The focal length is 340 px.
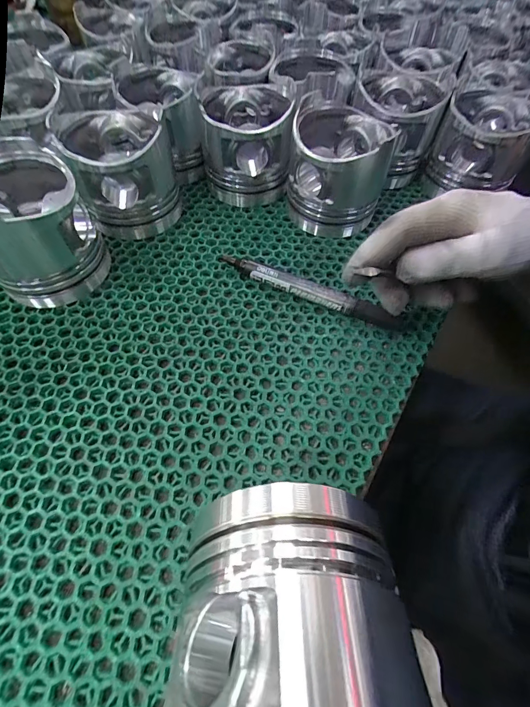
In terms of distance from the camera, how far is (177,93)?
0.35 m

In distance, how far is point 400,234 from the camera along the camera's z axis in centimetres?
20.6

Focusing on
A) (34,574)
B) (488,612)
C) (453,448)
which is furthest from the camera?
(453,448)

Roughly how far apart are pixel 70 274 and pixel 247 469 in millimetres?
216

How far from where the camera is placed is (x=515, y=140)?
11.88 inches

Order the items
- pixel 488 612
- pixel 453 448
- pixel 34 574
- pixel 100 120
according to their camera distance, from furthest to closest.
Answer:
pixel 453 448 > pixel 100 120 > pixel 488 612 > pixel 34 574

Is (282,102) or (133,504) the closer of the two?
(133,504)

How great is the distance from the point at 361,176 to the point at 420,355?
15.8 cm

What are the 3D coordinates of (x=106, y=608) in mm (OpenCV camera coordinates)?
(-86, 138, 186)

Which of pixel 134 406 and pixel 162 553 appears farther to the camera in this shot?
pixel 134 406

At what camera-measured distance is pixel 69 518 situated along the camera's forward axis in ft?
0.68

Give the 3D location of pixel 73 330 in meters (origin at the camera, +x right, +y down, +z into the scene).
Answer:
(-0.153, -0.018, 0.275)

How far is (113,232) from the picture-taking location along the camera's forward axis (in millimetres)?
327

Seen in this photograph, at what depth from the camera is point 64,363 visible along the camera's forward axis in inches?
10.25

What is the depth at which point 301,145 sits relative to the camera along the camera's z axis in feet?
0.92

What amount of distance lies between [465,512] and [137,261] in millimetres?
358

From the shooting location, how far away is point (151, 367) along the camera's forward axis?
0.853ft

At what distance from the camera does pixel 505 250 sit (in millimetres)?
203

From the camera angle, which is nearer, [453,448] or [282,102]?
[282,102]

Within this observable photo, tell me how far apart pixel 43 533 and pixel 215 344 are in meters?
0.16

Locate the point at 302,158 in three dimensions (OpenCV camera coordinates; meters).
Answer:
(0.031, -0.162, 0.286)

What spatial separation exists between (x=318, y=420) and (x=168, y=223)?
25.0cm

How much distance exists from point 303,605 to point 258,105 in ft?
1.31
